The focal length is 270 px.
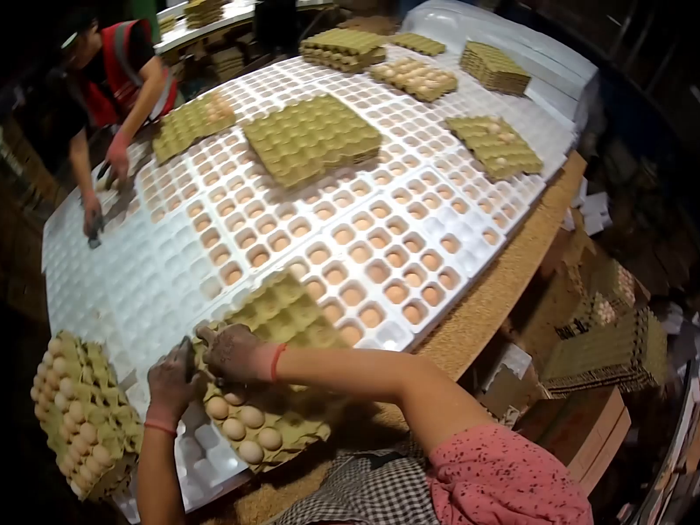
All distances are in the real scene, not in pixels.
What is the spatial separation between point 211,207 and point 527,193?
90.1 centimetres

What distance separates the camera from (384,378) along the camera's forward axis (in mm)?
276

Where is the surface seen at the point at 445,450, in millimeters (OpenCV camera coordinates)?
(84, 171, 188)

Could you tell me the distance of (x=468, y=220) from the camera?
0.62m

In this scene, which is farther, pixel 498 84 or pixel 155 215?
pixel 498 84

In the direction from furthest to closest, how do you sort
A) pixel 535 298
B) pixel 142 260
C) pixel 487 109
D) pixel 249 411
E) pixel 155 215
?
pixel 535 298, pixel 487 109, pixel 155 215, pixel 142 260, pixel 249 411

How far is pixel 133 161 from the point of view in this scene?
65.8cm

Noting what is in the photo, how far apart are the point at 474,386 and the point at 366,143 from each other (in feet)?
4.08

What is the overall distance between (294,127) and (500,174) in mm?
609

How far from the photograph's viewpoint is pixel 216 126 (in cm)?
69.9

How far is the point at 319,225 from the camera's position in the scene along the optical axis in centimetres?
59.0

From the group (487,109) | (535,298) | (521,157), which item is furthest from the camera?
(535,298)

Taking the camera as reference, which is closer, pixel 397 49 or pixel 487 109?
pixel 487 109

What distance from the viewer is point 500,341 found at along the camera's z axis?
1.22m

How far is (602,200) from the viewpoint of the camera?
1415mm

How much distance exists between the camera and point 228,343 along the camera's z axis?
340 mm

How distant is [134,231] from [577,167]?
183.1 centimetres

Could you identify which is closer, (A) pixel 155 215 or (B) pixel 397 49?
(A) pixel 155 215

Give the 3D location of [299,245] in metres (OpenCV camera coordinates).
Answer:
(-0.107, -0.036, 0.563)

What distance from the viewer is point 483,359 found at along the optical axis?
1208 mm

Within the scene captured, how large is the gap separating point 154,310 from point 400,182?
0.68 meters

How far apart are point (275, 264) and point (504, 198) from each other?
642 mm

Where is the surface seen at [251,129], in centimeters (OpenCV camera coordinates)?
(-27.1, -35.7, 62.7)
